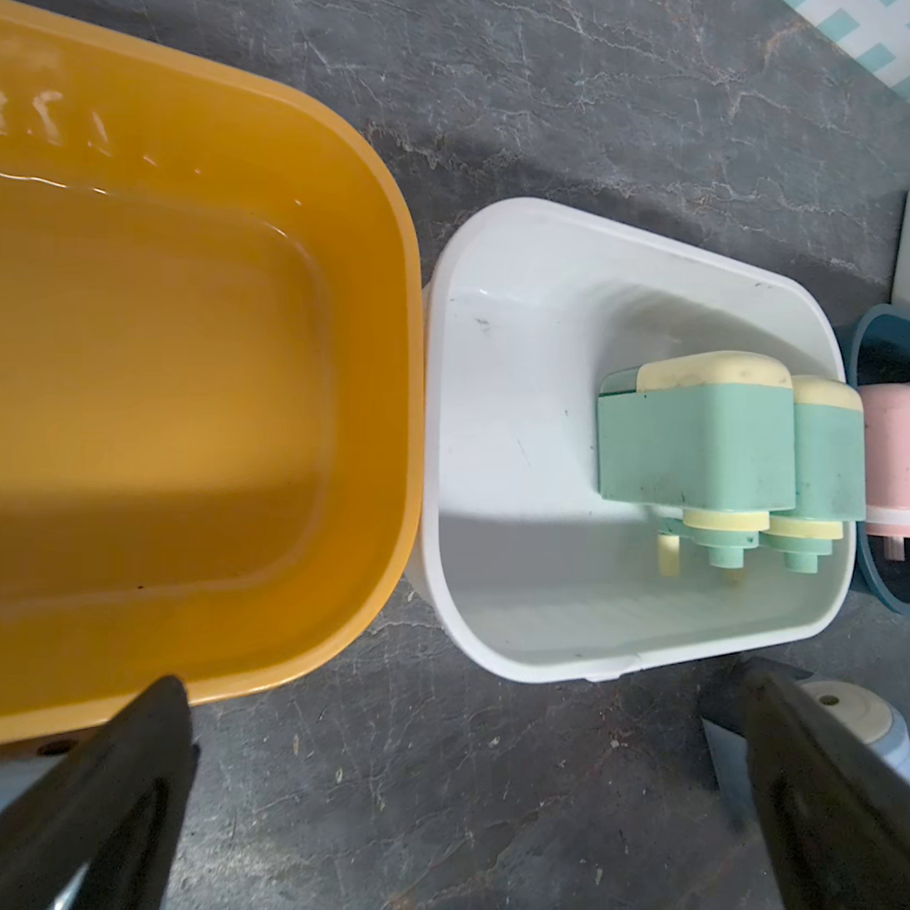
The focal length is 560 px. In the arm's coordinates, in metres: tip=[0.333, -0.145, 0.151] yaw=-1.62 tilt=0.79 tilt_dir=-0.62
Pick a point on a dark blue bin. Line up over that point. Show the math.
Dark blue bin: pixel (899, 347)
Where the gripper would land: (337, 629)
Gap right in the image ≈ 0.393 m
Gap up in the image ≈ 0.129 m
Image right, in the arm's axes = (cos(yaw), sin(yaw)) = (cos(-1.62), sin(-1.62)) = (-0.049, -0.999)
Image up, in the arm's axes = (-sin(yaw), cos(yaw)) = (0.999, -0.049)
Move = gap right × image right + gap up × image up = 0.393 × (-0.049, -0.999) + 0.129 × (0.999, -0.049) = (0.110, -0.399) m
Target = tip + move = (0.333, -0.145) + (0.110, -0.399) = (0.443, -0.544) m
Distance to move = √(0.110² + (-0.399)²) = 0.414 m
Lined up before moving (within 0.02 m)? 0.414 ≥ 0.02, so no
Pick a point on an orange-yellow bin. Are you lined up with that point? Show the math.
Orange-yellow bin: pixel (41, 268)
Where the gripper would land: (337, 629)
Gap right in the image ≈ -0.087 m
Gap up in the image ≈ 0.105 m
Image right, in the arm's axes = (cos(yaw), sin(yaw)) = (cos(-1.62), sin(-1.62)) = (-0.049, -0.999)
Image up, in the arm's axes = (-sin(yaw), cos(yaw)) = (0.999, -0.049)
Move = gap right × image right + gap up × image up = -0.087 × (-0.049, -0.999) + 0.105 × (0.999, -0.049) = (0.109, 0.082) m
Target = tip + move = (0.333, -0.145) + (0.109, 0.082) = (0.442, -0.063) m
Distance to move = √(0.109² + 0.082²) = 0.136 m
Lined up (within 0.02 m)? 0.136 ≥ 0.02, so no
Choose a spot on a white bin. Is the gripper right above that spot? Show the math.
White bin: pixel (562, 296)
Where the gripper would land: (337, 629)
Gap right in the image ≈ 0.124 m
Gap up in the image ≈ 0.128 m
Image right, in the arm's axes = (cos(yaw), sin(yaw)) = (cos(-1.62), sin(-1.62)) = (-0.049, -0.999)
Image up, in the arm's axes = (-sin(yaw), cos(yaw)) = (0.999, -0.049)
Move = gap right × image right + gap up × image up = 0.124 × (-0.049, -0.999) + 0.128 × (0.999, -0.049) = (0.122, -0.130) m
Target = tip + move = (0.333, -0.145) + (0.122, -0.130) = (0.455, -0.275) m
Distance to move = √(0.122² + (-0.130)²) = 0.178 m
Lined up (within 0.02 m)? 0.178 ≥ 0.02, so no
